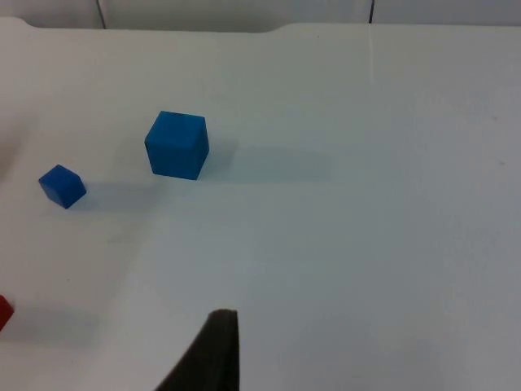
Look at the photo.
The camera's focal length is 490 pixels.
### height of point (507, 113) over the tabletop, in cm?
0.0 cm.

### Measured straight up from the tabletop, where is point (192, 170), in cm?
1.6 cm.

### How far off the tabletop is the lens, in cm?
38.6 cm.

